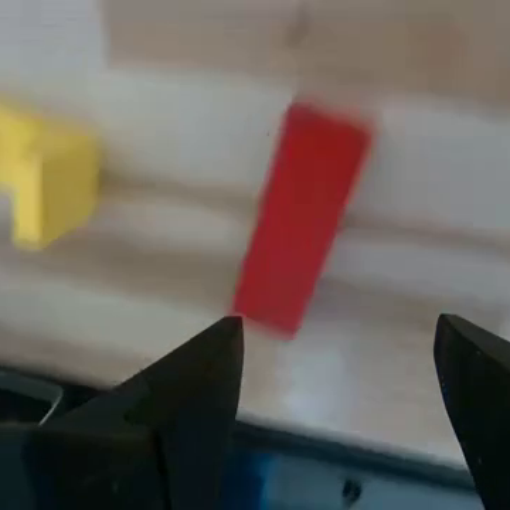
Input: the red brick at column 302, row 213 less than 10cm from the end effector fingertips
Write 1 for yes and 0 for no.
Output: 1
